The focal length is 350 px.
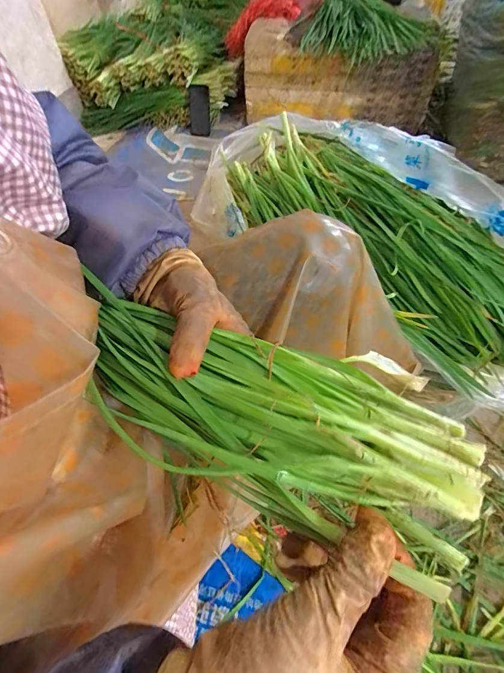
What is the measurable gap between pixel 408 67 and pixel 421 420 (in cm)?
124.0

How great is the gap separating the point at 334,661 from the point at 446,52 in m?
1.51

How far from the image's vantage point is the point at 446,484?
17.2cm

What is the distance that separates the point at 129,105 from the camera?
47.95 inches

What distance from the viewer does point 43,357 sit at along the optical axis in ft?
0.58

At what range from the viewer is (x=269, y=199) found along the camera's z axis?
582 mm

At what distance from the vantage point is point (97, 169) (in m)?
0.32

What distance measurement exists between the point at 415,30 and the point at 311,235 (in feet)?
3.61

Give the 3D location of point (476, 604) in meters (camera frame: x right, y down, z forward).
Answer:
(0.330, 0.392, 0.518)

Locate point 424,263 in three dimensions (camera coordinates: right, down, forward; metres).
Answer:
(0.231, -0.097, 0.473)

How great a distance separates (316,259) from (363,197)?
28.7cm

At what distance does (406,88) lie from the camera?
1097 mm

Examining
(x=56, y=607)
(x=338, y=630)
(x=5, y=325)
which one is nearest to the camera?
(x=338, y=630)

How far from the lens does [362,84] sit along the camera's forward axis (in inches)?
42.19

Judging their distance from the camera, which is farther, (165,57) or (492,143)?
(165,57)

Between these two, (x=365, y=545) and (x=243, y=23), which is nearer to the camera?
(x=365, y=545)

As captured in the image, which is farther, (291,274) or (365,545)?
(291,274)

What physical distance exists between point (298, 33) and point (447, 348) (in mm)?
1102

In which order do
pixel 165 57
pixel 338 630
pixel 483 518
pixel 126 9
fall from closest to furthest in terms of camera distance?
pixel 338 630 → pixel 483 518 → pixel 165 57 → pixel 126 9

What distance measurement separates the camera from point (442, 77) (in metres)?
1.22

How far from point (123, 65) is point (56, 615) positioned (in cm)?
141.6

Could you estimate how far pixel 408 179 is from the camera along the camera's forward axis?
0.58 meters

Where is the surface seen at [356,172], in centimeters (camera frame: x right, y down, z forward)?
(16.6, -25.9, 55.7)
